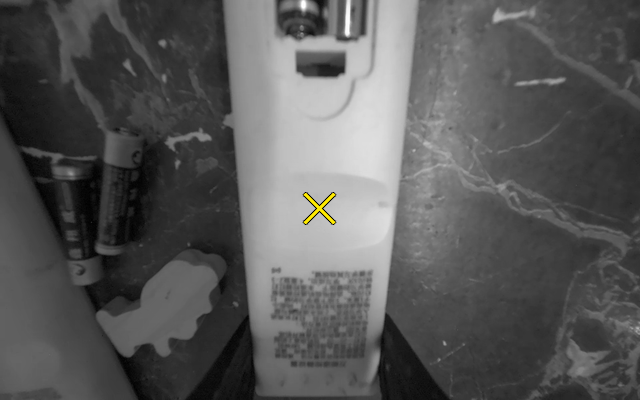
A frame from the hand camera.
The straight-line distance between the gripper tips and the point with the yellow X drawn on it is 5.7 centimeters.
